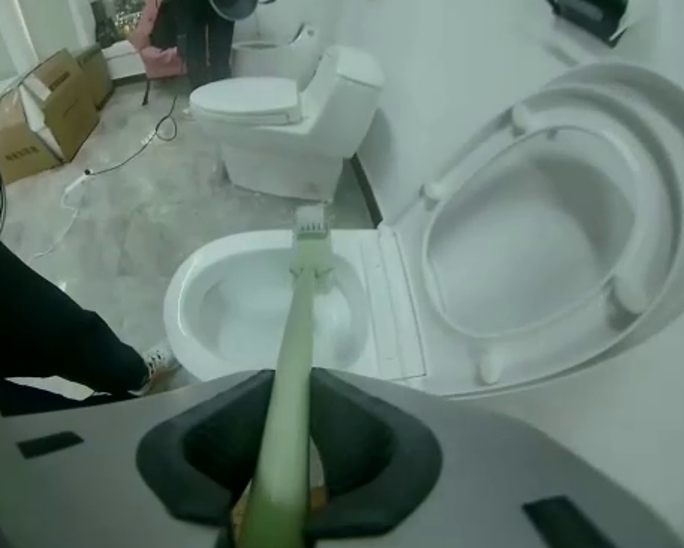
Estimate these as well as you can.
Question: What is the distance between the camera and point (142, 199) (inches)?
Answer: 32.0 inches

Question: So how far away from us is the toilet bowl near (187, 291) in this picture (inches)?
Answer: 15.0 inches

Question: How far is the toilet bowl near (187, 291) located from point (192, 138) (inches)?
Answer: 48.2 inches

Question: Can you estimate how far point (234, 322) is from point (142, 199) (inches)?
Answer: 36.0 inches

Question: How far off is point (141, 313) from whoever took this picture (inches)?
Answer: 26.3 inches

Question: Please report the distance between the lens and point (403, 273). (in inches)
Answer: 18.8 inches

